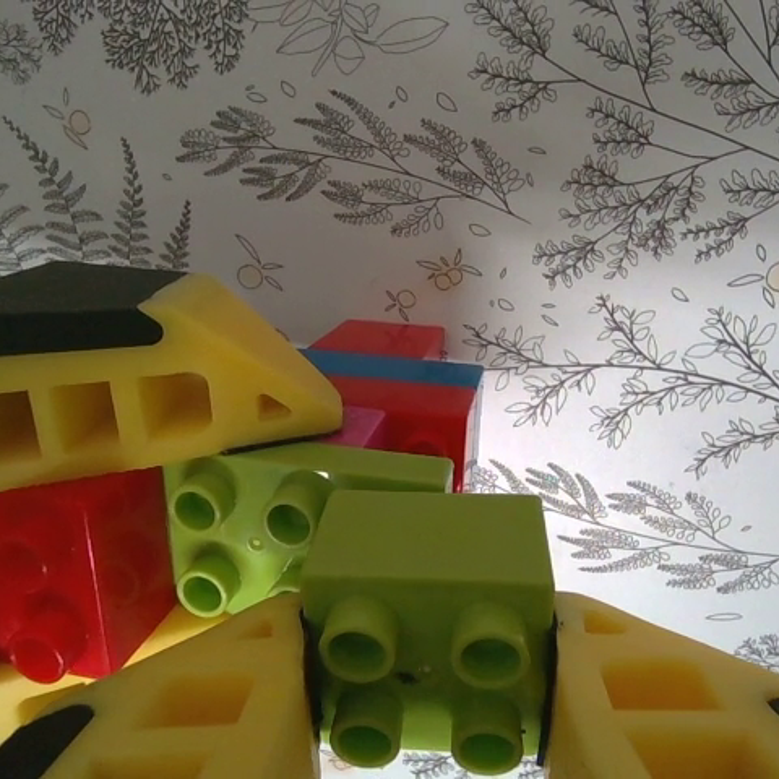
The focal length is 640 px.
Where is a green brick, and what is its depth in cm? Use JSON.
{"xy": [427, 591], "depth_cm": 7.8}
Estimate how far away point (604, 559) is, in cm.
21.1
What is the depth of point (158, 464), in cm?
9.9
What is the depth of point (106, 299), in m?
0.095
